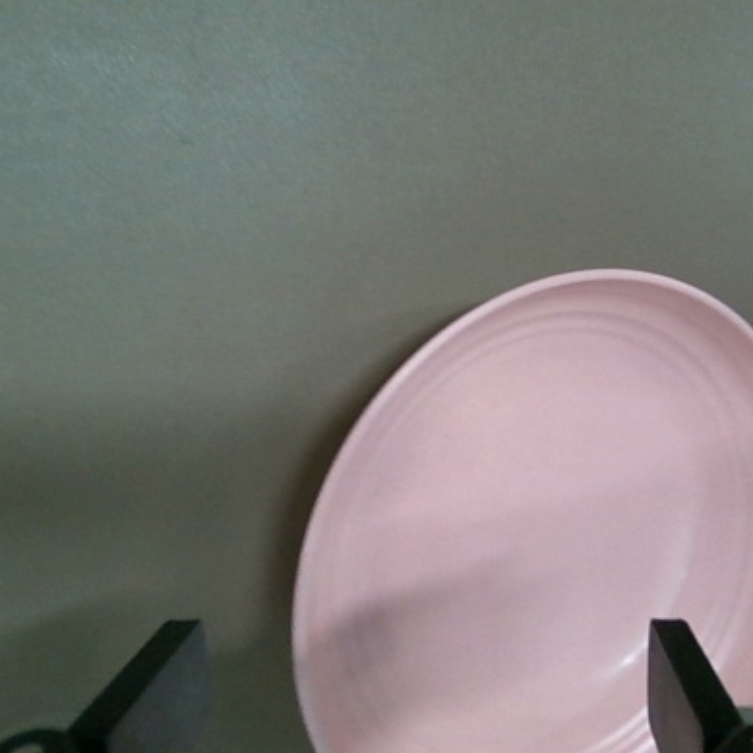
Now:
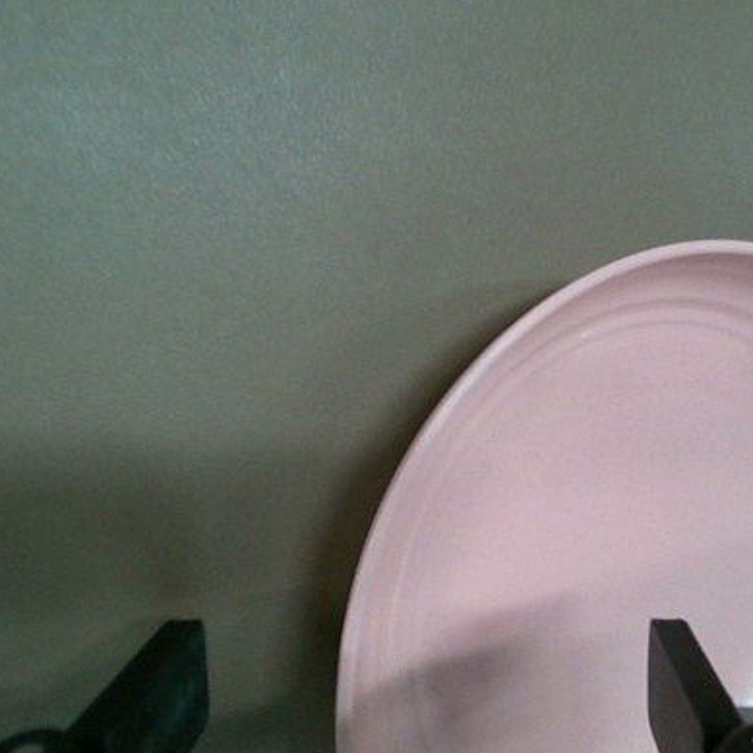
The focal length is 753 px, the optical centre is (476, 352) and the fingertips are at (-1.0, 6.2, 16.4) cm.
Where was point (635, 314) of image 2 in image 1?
[533, 327]
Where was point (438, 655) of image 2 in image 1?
[379, 602]
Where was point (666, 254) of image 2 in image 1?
[557, 282]
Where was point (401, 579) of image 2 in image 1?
[343, 546]
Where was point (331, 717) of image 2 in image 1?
[298, 653]
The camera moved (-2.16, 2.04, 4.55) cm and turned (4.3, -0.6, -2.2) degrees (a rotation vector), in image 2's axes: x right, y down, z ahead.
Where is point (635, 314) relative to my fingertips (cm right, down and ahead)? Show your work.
Same point in image 1: (533, 327)
Lens distortion: small
With the camera's turn undone = (533, 327) rotated by (-4.3, 0.6, 2.2) degrees = (541, 386)
Parallax in x = 541 - 635 = -94 px
Pixels from centre = 541 - 476 = 65 px
Depth = (focal length * move right - pixels from centre * move ahead) / parallax = (753 * (-2.16) - 65 * 4.55) / (-94) = (-1626.48 - 295.75) / (-94) = -1922.23 / (-94) = 20.4 cm
Right of the camera = (x - centre x) * depth / focal length = (635 - 476) * 20.4 / 753 = 4.3 cm
Down from the camera = (y - centre y) * depth / focal length = (314 - 352) * 20.4 / 753 = -1.0 cm
From the fingertips = (right, down, depth) - fingertips = (4.3, -1.0, 20.4) - (-1.0, 6.2, 16.4) = (5.3, -7.2, 4.0) cm
If I closed now, would that point be between the fingertips? no
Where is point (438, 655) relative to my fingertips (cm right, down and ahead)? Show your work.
Same point in image 1: (379, 602)
Lens distortion: small
With the camera's turn undone = (379, 602) rotated by (-4.3, 0.6, 2.2) degrees = (374, 662)
Parallax in x = 374 - 438 = -64 px
Pixels from centre = 374 - 476 = -102 px
Depth = (focal length * move right - pixels from centre * move ahead) / parallax = (753 * (-2.16) - (-102) * 4.55) / (-64) = (-1626.48 - (-464.1)) / (-64) = -1162.38 / (-64) = 18.2 cm
Right of the camera = (x - centre x) * depth / focal length = (438 - 476) * 18.2 / 753 = -0.9 cm
Down from the camera = (y - centre y) * depth / focal length = (655 - 352) * 18.2 / 753 = 7.3 cm
From the fingertips = (right, down, depth) - fingertips = (-0.9, 7.3, 18.2) - (-1.0, 6.2, 16.4) = (0.1, 1.1, 1.8) cm
If I closed now, would that point be between the fingertips? no
